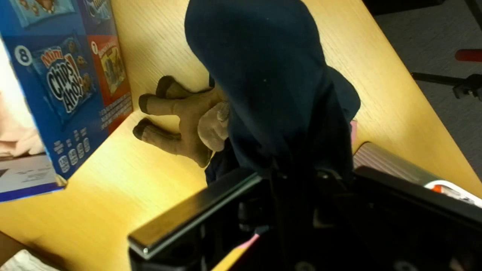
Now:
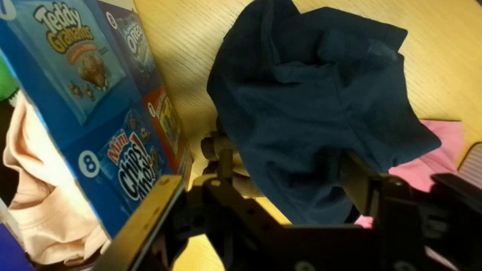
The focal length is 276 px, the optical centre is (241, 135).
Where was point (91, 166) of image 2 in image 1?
[24, 58]
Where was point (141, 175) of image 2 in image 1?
[68, 86]
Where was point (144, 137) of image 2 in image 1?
[80, 63]
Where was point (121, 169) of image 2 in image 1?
[50, 72]
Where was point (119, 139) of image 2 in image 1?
[54, 52]
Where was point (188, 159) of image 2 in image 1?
[126, 105]
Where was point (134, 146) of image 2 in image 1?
[68, 64]
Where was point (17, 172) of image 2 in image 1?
out of view
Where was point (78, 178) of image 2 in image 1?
[12, 61]
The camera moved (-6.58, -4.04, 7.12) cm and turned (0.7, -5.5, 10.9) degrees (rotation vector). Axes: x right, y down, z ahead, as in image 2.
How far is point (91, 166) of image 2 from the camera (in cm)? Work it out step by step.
Match in image 1: (24, 58)
Lens distortion: small
Corrected for the turn = (24, 58) rotated by (-0.7, 5.5, -10.9) degrees = (55, 104)
Shift in y = 104 - 166 = -62 px
Pixels from centre = 104 - 135 = -31 px
Depth = (focal length × move down - pixels from centre × move ahead) / shift = (276 × (-4.04) - (-31) × 7.12) / (-62) = (-1115.04 - (-220.72)) / (-62) = -894.32 / (-62) = 14.4 cm
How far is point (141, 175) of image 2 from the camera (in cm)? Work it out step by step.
Match in image 1: (68, 86)
Lens distortion: small
Corrected for the turn = (68, 86) rotated by (-0.7, 5.5, -10.9) degrees = (98, 121)
Shift in y = 121 - 175 = -54 px
Pixels from centre = 121 - 135 = -14 px
Depth = (focal length × move down - pixels from centre × move ahead) / shift = (276 × (-4.04) - (-14) × 7.12) / (-54) = (-1115.04 - (-99.68)) / (-54) = -1015.36 / (-54) = 18.8 cm
